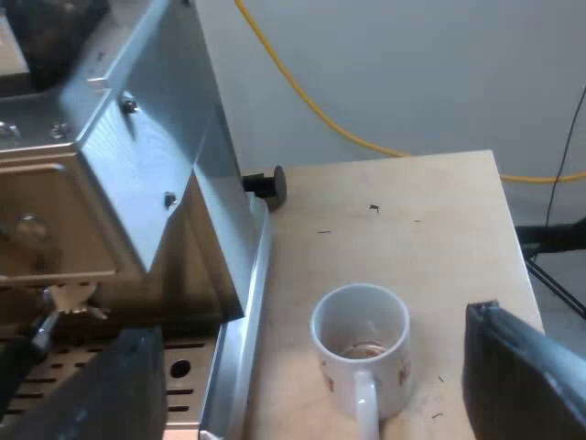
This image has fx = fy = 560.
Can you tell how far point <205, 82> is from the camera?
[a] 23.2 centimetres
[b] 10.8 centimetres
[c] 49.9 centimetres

c

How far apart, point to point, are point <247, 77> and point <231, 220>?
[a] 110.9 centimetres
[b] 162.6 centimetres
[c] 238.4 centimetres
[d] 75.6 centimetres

d

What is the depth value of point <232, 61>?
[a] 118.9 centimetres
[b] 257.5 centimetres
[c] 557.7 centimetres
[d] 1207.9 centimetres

a

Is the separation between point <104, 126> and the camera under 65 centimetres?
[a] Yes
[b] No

a

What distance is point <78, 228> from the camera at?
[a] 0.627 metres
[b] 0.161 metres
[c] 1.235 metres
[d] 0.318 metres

d

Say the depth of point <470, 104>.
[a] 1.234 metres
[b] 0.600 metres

a

